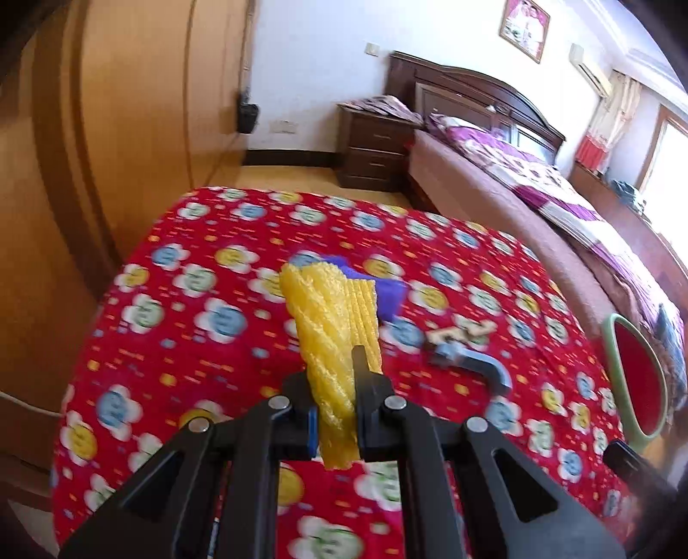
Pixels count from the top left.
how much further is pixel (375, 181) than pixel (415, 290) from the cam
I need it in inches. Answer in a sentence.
The depth offset of pixel (375, 181) relative to pixel (415, 290) is 54.0 inches.
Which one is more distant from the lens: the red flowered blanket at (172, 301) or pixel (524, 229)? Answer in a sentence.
Between the red flowered blanket at (172, 301) and pixel (524, 229), the greater distance from the camera belongs to pixel (524, 229).
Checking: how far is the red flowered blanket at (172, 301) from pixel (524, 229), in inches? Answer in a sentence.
The direct distance between the red flowered blanket at (172, 301) and pixel (524, 229) works out to 39.8 inches.
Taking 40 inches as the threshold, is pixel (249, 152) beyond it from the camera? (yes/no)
Yes.
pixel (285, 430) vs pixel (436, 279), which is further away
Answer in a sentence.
Comparing pixel (436, 279) and pixel (285, 430), the more distant object is pixel (436, 279).
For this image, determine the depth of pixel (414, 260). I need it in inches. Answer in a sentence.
The z-distance from the camera to pixel (414, 260) is 11.3 inches.
